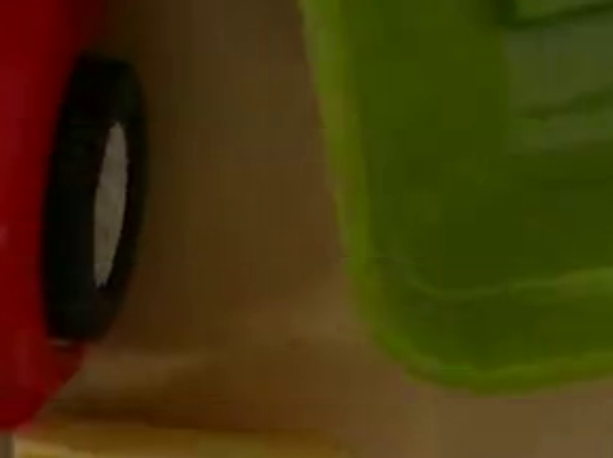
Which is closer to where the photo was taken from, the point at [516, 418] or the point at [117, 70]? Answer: point at [117, 70]
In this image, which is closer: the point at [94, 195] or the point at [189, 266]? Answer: point at [94, 195]
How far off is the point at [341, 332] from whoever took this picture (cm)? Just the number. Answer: 10
